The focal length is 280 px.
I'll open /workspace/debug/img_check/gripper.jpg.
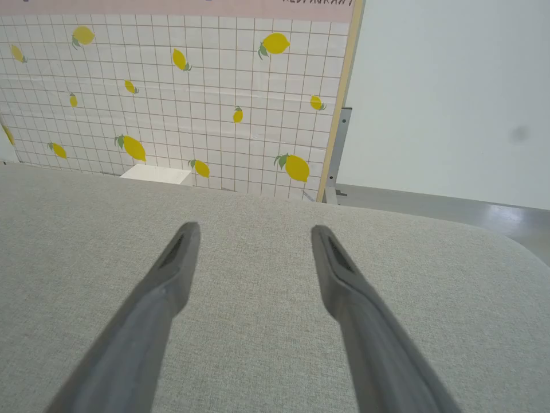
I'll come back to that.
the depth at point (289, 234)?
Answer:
~0.372 m
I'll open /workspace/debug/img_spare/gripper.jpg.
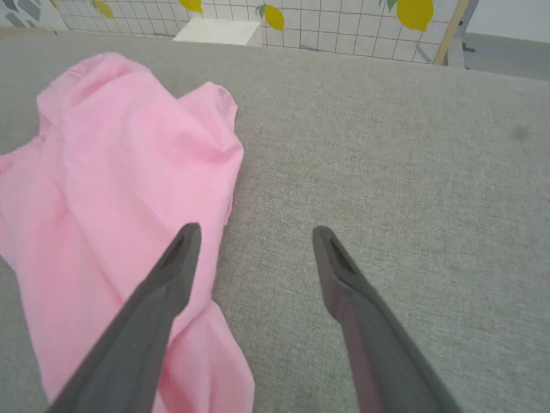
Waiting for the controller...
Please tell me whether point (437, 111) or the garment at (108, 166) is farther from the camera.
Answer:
point (437, 111)
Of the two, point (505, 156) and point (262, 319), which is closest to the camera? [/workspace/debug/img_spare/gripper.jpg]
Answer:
point (262, 319)
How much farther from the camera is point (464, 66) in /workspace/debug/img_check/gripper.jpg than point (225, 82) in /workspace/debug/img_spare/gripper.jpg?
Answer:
0.626 m
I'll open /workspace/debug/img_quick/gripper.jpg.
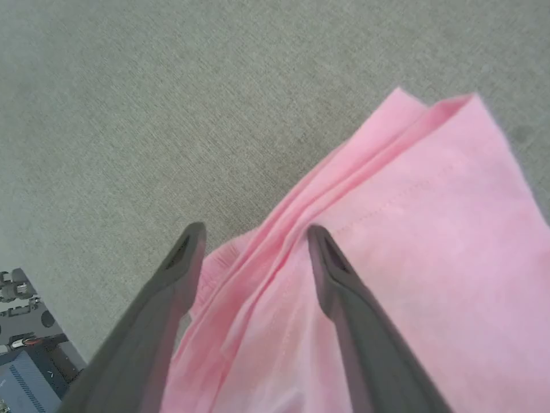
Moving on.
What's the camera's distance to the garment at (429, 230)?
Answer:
~0.140 m
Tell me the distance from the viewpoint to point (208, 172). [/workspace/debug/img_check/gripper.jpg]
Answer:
~0.985 m
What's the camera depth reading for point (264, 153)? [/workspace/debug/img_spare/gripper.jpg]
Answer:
~0.225 m
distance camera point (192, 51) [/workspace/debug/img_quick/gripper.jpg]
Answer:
~0.172 m
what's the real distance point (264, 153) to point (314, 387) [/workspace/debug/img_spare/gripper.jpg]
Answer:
~0.158 m
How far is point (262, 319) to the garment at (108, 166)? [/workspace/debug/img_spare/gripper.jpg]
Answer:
~0.130 m
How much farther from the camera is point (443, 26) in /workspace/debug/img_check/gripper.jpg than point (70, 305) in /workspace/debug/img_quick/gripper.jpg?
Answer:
0.684 m
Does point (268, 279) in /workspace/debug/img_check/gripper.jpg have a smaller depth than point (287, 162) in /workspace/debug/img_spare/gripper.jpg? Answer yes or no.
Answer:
no
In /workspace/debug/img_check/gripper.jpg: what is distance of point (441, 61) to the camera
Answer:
~0.905 m
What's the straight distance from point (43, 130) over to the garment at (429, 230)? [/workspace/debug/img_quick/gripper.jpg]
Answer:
~0.252 m
